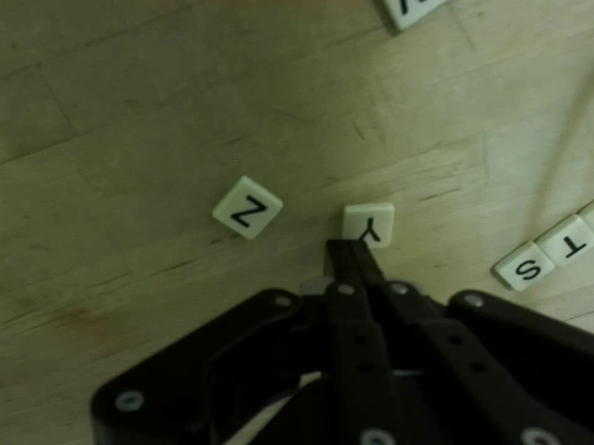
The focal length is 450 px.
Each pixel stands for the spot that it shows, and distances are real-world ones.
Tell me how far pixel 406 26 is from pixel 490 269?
0.111 m

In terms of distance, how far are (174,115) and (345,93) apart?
0.055m

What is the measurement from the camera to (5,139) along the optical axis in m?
0.137

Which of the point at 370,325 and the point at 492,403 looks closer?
the point at 492,403

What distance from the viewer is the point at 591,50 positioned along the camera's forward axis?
0.156m

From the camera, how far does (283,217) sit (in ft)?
0.555

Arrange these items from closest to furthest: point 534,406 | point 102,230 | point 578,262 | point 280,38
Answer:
point 534,406 → point 280,38 → point 102,230 → point 578,262

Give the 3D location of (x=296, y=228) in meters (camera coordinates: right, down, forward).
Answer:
(-0.001, 0.002, 0.173)

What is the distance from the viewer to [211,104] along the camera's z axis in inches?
5.61

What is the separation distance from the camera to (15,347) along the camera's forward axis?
181 millimetres

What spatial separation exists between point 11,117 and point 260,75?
7.8 centimetres

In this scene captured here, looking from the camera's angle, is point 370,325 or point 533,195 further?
point 533,195

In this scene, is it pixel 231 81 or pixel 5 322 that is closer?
pixel 231 81

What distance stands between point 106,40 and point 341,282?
0.097 metres

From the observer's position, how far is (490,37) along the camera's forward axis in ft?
0.483

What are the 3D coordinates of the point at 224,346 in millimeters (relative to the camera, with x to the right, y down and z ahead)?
(-16, 28, 100)

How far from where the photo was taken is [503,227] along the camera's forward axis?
189 mm

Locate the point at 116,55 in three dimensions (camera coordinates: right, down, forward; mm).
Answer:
(-53, -49, 130)

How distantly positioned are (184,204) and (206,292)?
0.137 feet

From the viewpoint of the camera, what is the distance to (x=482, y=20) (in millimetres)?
144

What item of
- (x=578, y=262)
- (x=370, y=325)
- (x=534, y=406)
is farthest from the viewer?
(x=578, y=262)

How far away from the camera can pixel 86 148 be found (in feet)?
0.468

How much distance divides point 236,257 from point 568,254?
136 mm
